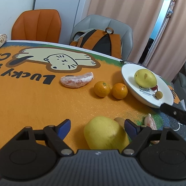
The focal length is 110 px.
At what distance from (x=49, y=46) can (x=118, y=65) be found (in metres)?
0.306

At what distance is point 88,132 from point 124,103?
15.6 centimetres

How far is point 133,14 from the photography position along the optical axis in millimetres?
1051

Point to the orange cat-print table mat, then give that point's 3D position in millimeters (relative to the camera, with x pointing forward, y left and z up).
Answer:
(27, 103), at (197, 141, -21)

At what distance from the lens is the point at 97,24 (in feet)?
2.315

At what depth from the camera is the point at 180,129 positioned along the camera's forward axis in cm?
24.0

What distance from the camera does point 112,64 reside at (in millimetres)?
405

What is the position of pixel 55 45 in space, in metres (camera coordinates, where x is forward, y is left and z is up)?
(0.428, 0.173, 0.216)

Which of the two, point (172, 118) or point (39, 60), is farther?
point (39, 60)

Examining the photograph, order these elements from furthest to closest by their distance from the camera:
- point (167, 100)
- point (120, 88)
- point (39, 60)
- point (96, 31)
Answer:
point (96, 31) → point (39, 60) → point (167, 100) → point (120, 88)

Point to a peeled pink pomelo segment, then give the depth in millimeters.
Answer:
(76, 81), 249 millimeters

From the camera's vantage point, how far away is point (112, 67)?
0.385 meters

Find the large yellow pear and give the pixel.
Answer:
(105, 134)

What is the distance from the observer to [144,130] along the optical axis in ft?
0.278

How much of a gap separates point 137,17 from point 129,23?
0.515 feet

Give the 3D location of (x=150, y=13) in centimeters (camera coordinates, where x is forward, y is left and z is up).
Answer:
(98.1, -75.8, 108.5)

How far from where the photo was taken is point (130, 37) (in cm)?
66.5

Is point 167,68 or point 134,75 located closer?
point 134,75

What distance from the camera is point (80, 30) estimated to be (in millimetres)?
698

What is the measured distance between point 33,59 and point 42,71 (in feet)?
0.279
